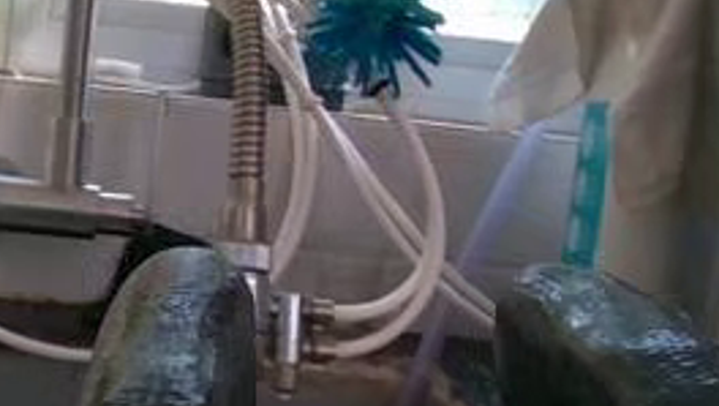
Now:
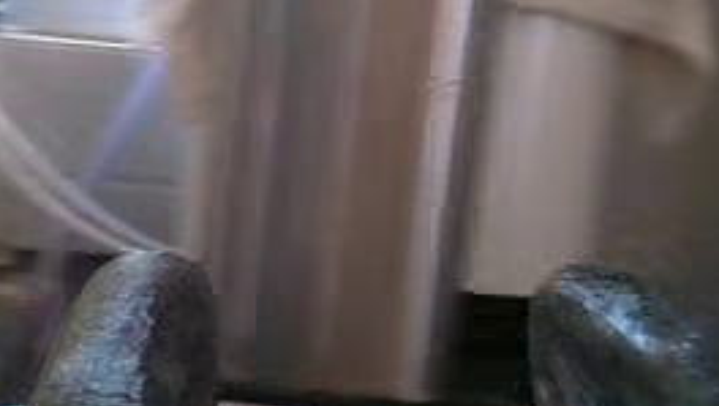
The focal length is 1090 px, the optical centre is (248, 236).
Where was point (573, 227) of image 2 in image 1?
out of view
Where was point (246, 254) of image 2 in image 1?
out of view
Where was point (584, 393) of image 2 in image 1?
on the gripper
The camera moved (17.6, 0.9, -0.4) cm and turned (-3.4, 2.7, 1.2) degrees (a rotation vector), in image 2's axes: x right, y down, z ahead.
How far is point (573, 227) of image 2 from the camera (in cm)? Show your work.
In image 1: out of view, so can't triangulate
Estimated depth ~ 54.6 cm
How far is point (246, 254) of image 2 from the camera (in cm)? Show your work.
In image 1: out of view, so can't triangulate
Estimated depth ~ 41.8 cm
